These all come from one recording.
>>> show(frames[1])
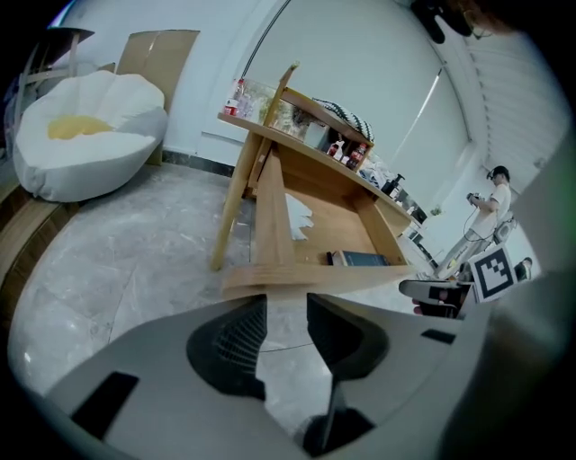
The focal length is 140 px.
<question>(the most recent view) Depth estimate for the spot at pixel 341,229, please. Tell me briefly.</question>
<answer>Approximately 32.3 centimeters.</answer>
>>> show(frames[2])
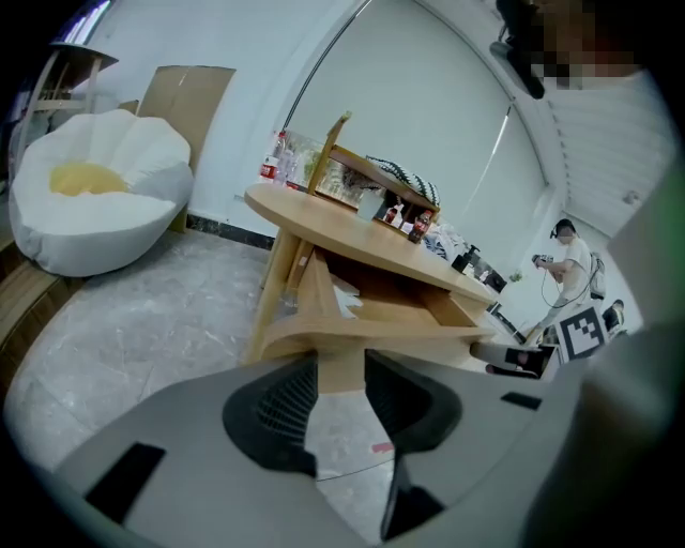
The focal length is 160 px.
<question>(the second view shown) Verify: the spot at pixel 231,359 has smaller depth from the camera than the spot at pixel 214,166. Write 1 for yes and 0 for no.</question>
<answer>1</answer>
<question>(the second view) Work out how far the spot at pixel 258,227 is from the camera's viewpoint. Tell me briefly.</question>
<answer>Looks like 93.8 centimeters.</answer>
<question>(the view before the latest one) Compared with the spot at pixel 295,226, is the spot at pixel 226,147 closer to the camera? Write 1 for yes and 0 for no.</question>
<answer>0</answer>
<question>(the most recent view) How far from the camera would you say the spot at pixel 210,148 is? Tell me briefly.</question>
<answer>Approximately 61.6 centimeters.</answer>
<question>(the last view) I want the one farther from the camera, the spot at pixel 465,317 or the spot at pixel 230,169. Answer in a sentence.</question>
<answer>It's the spot at pixel 230,169.</answer>
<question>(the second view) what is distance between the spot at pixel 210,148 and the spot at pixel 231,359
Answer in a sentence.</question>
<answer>They're about 105.5 centimeters apart.</answer>
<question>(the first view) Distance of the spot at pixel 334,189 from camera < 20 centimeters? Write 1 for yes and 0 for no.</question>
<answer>0</answer>
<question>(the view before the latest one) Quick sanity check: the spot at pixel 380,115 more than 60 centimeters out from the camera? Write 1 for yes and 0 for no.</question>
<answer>1</answer>
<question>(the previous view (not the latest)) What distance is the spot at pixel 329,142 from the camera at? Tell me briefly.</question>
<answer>98.5 centimeters from the camera.</answer>
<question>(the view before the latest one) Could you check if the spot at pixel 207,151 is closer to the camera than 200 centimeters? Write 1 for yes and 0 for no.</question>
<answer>1</answer>
